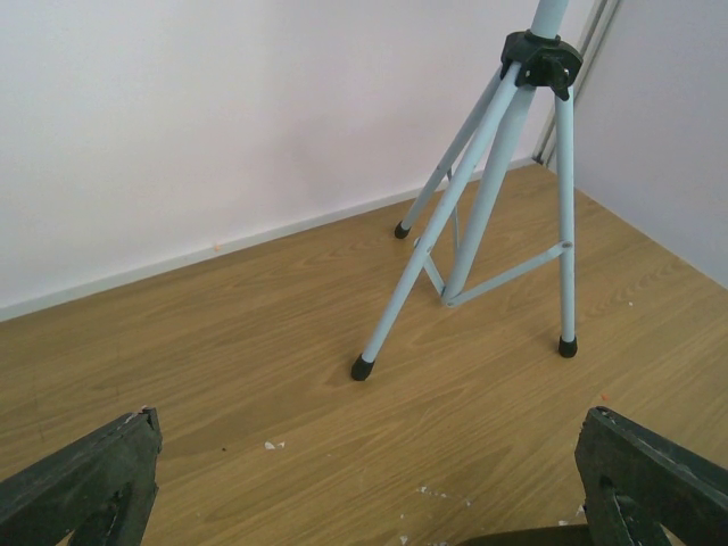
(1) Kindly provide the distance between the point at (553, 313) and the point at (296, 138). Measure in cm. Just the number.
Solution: 39
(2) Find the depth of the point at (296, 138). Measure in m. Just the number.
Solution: 0.55
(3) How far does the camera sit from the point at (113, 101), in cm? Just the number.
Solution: 42
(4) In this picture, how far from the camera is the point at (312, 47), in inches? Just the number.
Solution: 19
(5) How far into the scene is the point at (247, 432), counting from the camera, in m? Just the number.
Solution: 0.41
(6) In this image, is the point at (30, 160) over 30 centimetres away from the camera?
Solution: yes
